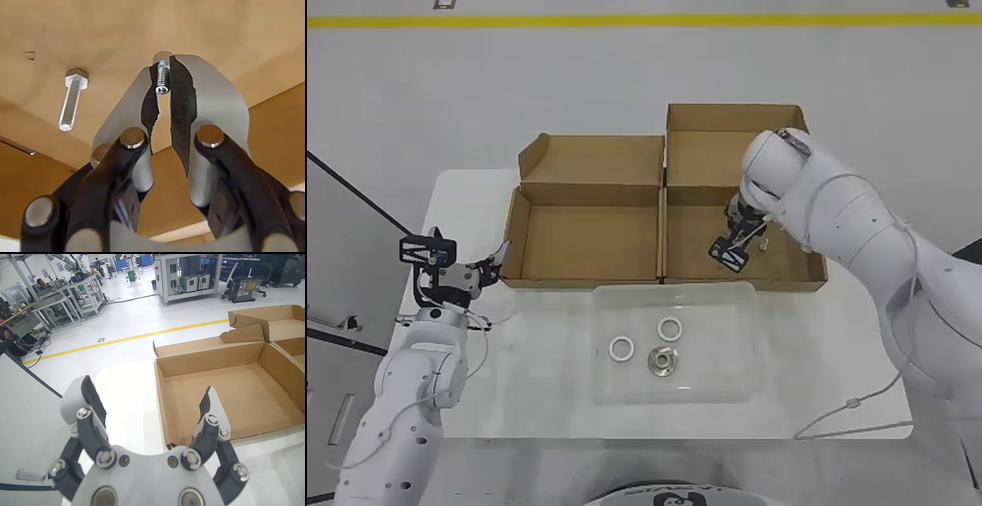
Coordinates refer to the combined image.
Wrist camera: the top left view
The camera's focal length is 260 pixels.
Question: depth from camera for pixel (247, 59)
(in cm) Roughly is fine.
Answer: I'd say 16 cm.

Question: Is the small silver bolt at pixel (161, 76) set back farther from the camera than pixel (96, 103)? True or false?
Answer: false

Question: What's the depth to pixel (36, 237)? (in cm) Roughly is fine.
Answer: Roughly 7 cm from the viewpoint.

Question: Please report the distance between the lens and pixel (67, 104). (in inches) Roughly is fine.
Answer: Close to 6 in.

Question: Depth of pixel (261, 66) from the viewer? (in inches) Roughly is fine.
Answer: It's roughly 7 in from the lens.

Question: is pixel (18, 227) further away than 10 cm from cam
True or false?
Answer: true

